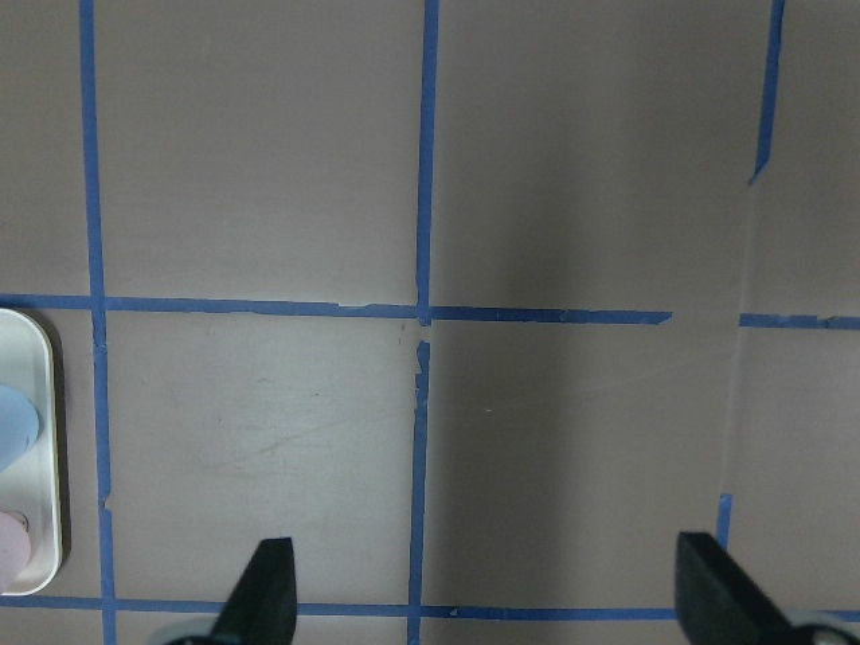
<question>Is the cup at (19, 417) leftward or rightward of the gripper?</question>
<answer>Left.</answer>
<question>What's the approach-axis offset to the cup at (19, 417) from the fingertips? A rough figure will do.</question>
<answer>11 inches.</answer>
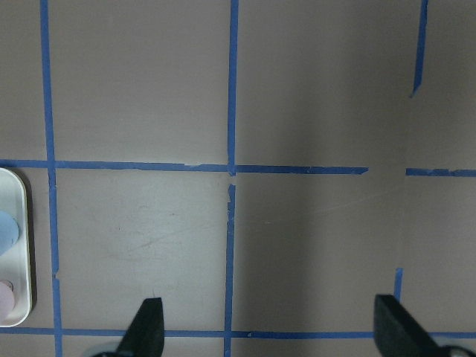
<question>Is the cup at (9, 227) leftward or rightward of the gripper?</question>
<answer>Left.</answer>
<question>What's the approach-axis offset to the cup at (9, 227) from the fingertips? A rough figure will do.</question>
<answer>11 inches.</answer>
